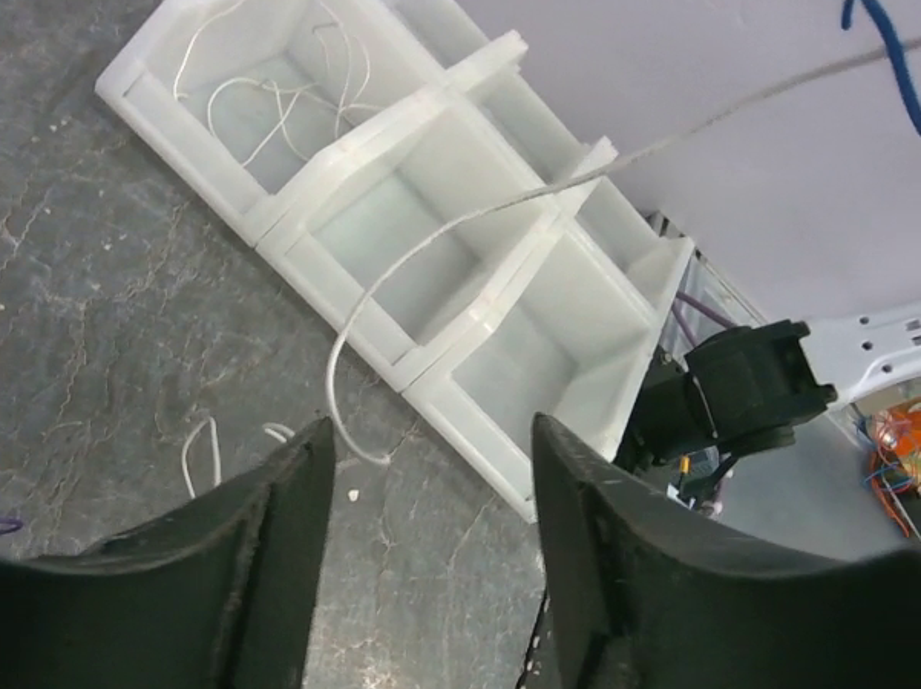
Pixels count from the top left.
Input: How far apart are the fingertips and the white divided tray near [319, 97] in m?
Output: 0.388 metres from the fingertips.
